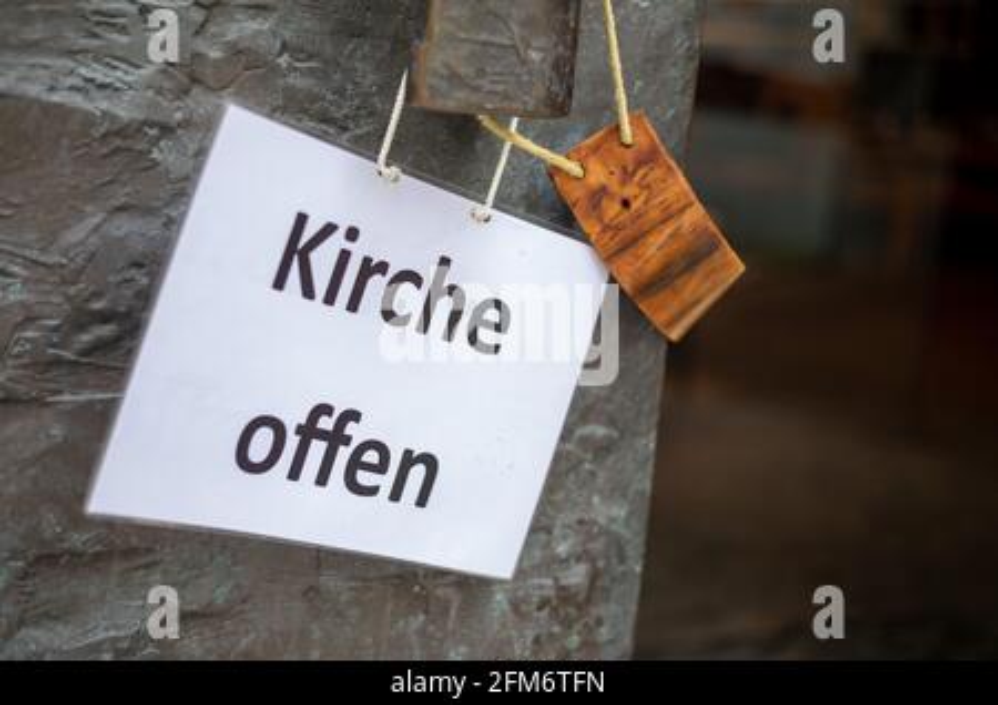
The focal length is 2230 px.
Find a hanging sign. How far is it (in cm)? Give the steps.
Location: (351, 360)
Opposite edges: (138, 355), (577, 369)
Size in pixels = sqrt((577 - 138)^2 + (369 - 355)^2) = 439 px
Physical size: about 20.6 cm
Distance = focal length * physical size / size in pixels = 2230 * 20.6 / 439 = 104.6 cm
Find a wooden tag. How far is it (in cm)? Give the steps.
Location: (648, 227)
Opposite edges: (593, 136), (701, 313)
Size in pixels = sqrt((701 - 593)^2 + (313 - 136)^2) = 207 px
Physical size: about 10.2 cm
Distance = focal length * physical size / size in pixels = 2230 * 10.2 / 207 = 109.9 cm
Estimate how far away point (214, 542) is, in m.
1.13
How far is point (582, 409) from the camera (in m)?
1.20
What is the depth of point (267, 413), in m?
1.03
